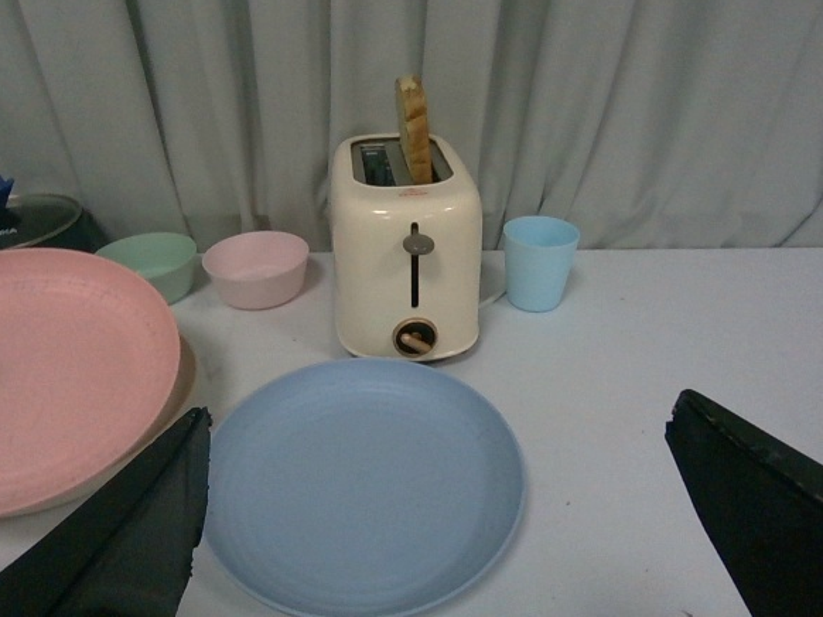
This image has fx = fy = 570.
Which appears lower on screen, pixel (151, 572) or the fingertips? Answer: pixel (151, 572)
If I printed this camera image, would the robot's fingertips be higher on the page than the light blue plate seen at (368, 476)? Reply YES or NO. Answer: YES
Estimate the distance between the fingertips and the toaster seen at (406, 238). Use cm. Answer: 35.3 cm
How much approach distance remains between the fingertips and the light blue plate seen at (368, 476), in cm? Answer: 20.9 cm
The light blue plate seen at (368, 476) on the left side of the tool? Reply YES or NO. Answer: YES
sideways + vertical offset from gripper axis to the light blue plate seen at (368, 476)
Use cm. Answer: left by 1.1 cm; down by 25.7 cm
